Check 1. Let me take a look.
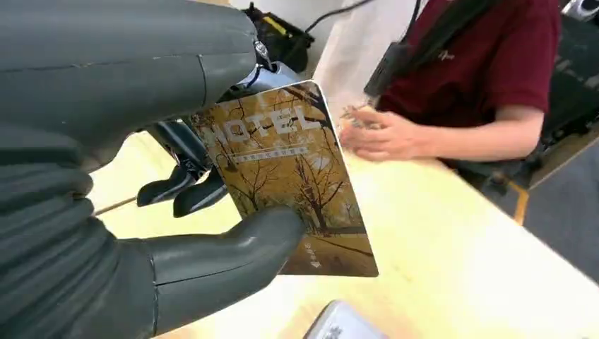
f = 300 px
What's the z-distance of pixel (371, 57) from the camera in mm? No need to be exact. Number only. 453
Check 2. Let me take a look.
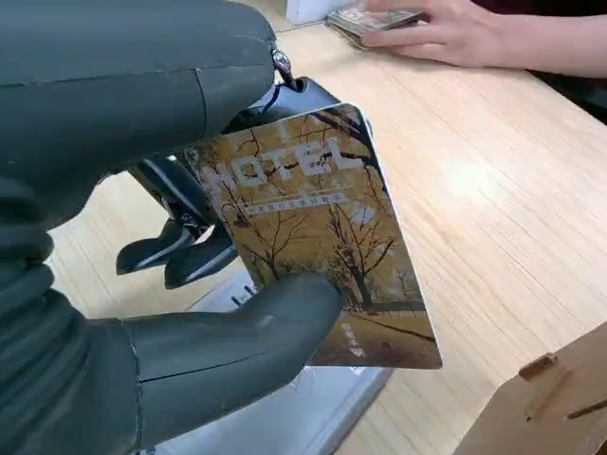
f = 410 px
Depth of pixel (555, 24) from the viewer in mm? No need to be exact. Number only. 357
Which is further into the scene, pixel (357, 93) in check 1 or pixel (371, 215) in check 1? pixel (357, 93) in check 1
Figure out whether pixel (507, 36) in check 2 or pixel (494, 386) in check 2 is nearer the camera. pixel (494, 386) in check 2
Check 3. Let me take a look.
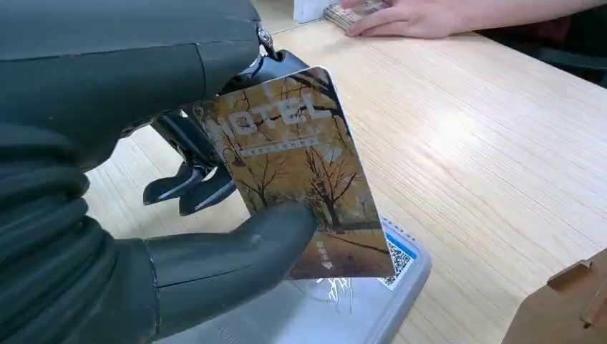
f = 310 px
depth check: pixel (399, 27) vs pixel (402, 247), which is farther pixel (399, 27)
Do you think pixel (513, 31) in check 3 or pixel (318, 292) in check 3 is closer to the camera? pixel (318, 292) in check 3
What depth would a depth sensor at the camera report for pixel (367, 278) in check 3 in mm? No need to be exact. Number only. 129
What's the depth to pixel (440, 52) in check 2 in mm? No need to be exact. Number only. 370
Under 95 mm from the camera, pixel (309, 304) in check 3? no
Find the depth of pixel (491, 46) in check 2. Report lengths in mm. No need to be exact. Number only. 367
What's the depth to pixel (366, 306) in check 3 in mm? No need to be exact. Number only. 122
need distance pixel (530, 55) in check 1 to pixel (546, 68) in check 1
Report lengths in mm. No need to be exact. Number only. 33
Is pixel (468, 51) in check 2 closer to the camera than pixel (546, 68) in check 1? yes
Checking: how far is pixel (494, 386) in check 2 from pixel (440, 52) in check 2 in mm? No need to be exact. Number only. 305
